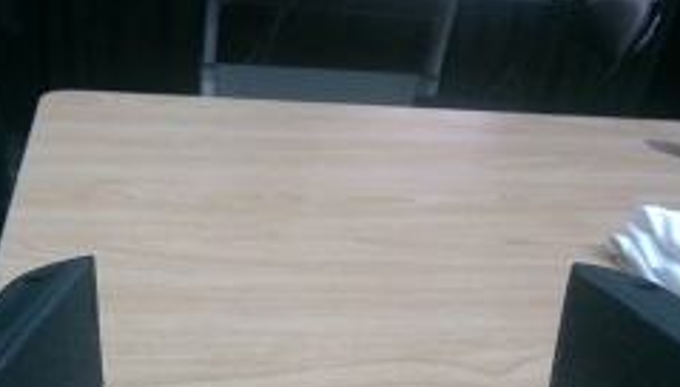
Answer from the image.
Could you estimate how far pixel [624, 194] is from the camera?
0.472 m
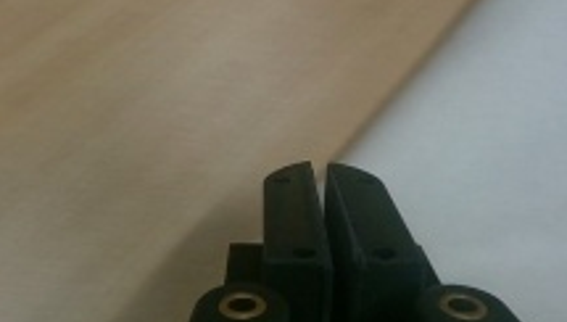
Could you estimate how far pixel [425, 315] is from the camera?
0.068 m
